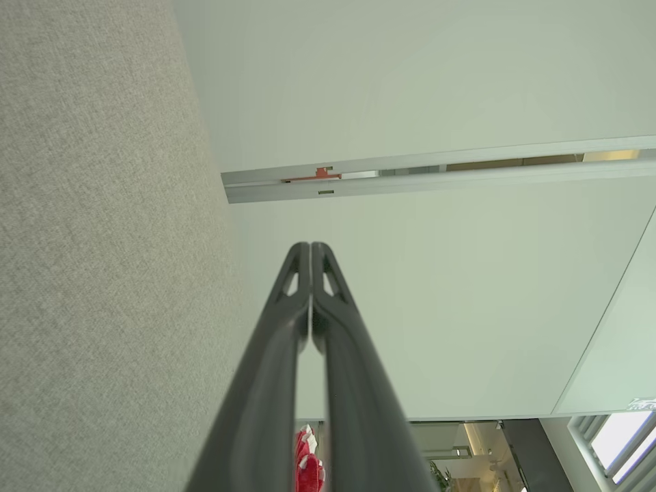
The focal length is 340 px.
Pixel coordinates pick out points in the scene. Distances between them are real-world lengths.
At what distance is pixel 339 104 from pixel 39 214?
0.591 m

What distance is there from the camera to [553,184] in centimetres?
74.2

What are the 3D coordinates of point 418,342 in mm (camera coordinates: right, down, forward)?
(261, 278, 1002)

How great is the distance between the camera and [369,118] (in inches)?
26.25

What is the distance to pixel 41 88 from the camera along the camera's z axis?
5.84 inches

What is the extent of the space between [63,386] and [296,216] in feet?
2.092

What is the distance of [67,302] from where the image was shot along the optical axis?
0.532 feet

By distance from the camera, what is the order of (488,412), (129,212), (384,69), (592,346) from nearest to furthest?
(129,212) < (384,69) < (592,346) < (488,412)

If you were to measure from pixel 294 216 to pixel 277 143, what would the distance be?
17.1 centimetres

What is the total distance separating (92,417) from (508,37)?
0.771 m

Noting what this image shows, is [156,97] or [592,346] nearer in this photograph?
[156,97]

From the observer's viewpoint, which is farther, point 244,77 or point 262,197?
point 262,197

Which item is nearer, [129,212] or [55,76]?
[55,76]

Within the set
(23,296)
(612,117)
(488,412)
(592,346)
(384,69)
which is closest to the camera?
(23,296)

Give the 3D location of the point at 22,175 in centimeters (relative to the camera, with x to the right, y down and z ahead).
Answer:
(-14.1, -3.2, 13.8)

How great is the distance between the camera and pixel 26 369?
13.9 cm

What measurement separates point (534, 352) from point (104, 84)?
118.9 centimetres

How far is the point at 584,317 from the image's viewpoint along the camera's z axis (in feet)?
3.112

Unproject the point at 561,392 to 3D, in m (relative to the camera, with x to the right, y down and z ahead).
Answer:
(0.742, 0.468, 1.116)

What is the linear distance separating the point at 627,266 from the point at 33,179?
113.5 cm

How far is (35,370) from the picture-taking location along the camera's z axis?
14.3 cm

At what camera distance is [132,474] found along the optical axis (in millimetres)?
207

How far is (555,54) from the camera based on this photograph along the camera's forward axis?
0.608 metres
